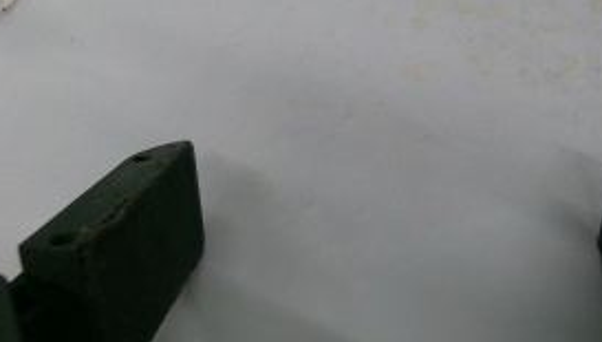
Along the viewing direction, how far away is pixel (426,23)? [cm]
~12.2 cm
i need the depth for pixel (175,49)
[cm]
~12.6 cm
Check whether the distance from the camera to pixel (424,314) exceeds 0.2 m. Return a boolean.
false
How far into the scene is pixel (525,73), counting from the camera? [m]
~0.113 m
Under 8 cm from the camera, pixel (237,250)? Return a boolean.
false
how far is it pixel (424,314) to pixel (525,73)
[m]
~0.064 m
